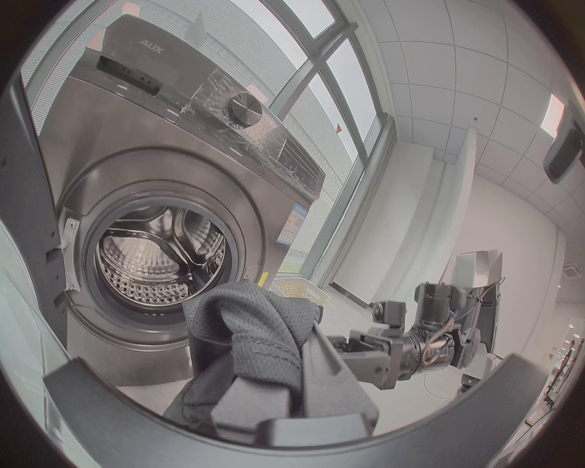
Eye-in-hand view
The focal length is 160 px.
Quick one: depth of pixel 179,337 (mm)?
308
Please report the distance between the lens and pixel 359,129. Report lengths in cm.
177.8
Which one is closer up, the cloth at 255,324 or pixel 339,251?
cloth at 255,324
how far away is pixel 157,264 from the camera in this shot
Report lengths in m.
0.462
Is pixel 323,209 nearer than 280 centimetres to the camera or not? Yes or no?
Yes.
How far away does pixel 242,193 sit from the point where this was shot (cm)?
29.8
